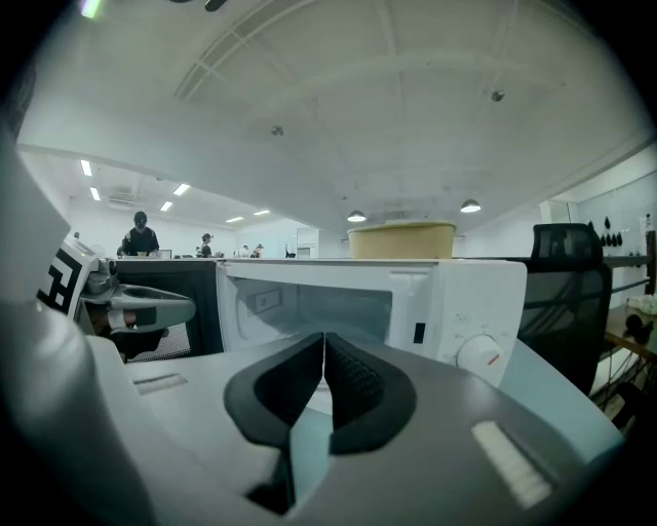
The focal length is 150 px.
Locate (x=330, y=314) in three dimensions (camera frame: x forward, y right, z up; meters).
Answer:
(0.478, 0.011, -0.173)

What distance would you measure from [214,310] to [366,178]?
4090mm

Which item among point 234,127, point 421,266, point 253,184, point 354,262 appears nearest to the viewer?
point 421,266

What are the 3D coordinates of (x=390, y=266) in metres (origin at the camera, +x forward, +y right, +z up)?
(0.158, 0.068, -0.007)

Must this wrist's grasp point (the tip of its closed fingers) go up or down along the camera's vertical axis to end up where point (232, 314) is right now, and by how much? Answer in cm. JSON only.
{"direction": "down", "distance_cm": 5.6}

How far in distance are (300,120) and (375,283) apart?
3.132m

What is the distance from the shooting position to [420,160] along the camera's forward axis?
8.737 ft

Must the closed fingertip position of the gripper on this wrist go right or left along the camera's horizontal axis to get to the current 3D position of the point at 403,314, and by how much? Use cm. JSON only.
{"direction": "right", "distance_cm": 8.9}

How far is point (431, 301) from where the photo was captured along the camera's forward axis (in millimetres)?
137

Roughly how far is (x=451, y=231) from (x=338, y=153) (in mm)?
3435

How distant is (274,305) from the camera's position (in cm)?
43.0

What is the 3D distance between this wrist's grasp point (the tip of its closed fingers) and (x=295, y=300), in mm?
407

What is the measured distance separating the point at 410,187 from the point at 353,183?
1502 mm

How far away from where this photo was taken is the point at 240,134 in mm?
2064

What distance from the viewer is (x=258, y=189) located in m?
2.821

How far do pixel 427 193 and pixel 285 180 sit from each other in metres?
3.694

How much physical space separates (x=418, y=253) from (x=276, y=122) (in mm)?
3199

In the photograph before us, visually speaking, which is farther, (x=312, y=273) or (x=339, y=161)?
(x=339, y=161)

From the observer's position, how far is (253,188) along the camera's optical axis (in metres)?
2.729

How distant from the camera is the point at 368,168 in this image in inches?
126.41

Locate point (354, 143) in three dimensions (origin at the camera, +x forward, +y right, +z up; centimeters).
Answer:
(255.3, 54.0, 223.6)

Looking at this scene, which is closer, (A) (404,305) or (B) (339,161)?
(A) (404,305)

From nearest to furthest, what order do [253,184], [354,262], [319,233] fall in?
1. [354,262]
2. [253,184]
3. [319,233]

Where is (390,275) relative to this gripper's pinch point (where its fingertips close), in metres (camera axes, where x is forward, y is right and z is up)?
(0.051, 0.075, 0.037)

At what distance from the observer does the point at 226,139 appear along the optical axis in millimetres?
1944

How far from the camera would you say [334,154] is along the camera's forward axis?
113.19 inches
